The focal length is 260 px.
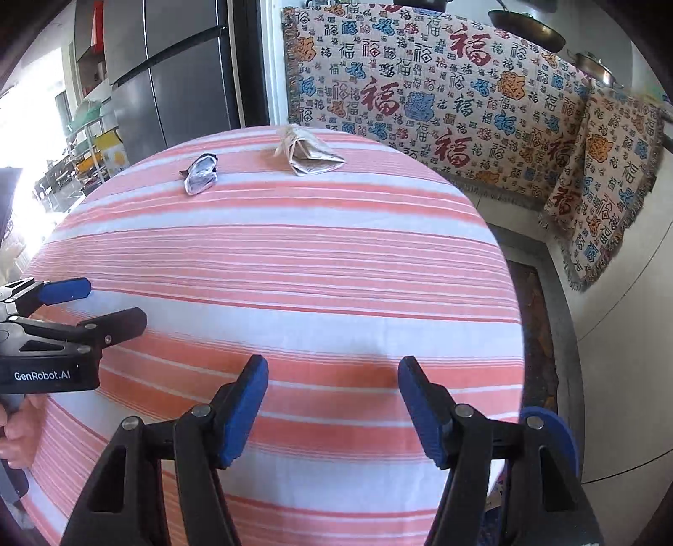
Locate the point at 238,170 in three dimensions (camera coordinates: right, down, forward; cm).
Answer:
(-12.3, -15.8, 30.0)

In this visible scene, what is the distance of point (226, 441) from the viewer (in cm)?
6.7

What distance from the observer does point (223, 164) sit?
0.318 m

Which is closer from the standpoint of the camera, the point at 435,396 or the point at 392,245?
the point at 435,396

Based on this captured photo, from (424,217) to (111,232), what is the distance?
365mm

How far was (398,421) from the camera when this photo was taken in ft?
0.399

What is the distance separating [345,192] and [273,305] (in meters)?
0.152

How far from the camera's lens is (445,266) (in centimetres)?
19.2

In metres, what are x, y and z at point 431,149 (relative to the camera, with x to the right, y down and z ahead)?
(0.326, -0.462, 0.716)

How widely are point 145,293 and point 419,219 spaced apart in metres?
0.252

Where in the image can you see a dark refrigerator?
(177, 72)

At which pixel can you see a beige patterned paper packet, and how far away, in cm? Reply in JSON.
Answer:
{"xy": [311, 156], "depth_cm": 25.7}

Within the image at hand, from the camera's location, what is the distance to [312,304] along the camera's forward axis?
0.552 ft

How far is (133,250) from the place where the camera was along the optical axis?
0.206 meters

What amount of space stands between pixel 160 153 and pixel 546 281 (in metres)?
1.318

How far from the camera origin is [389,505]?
0.304 feet

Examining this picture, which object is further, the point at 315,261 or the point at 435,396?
the point at 315,261

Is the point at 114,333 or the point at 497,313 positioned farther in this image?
the point at 497,313

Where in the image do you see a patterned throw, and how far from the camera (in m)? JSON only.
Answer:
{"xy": [421, 88], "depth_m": 0.566}

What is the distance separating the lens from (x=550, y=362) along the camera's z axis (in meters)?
0.592
